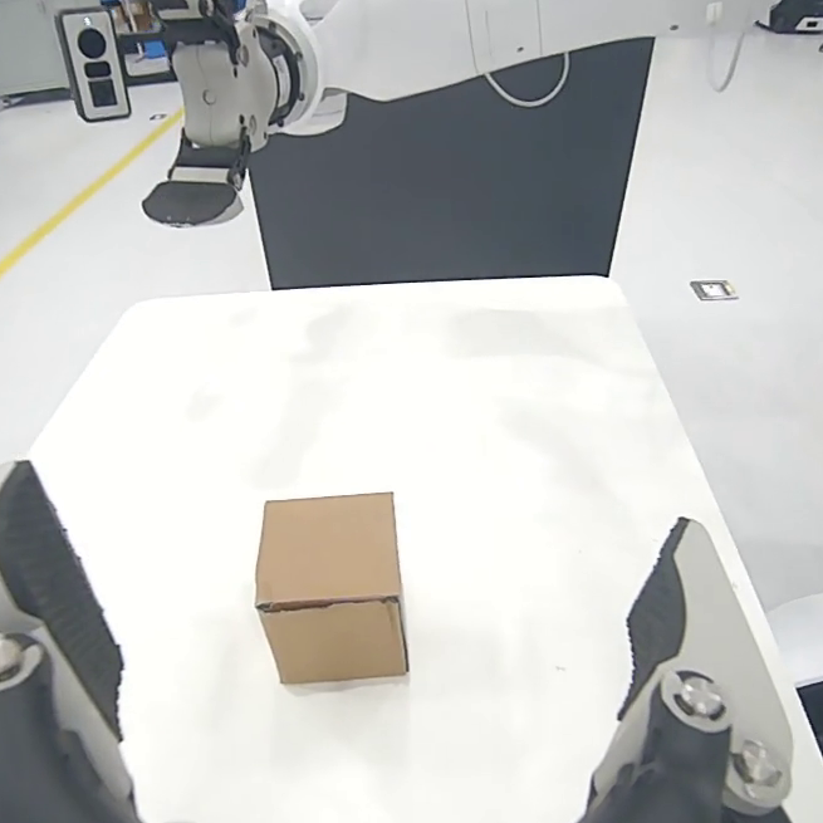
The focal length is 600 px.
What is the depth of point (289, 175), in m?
1.181
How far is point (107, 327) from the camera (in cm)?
213.8
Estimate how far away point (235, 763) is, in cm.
34.8
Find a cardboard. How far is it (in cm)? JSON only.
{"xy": [328, 591], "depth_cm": 32.4}
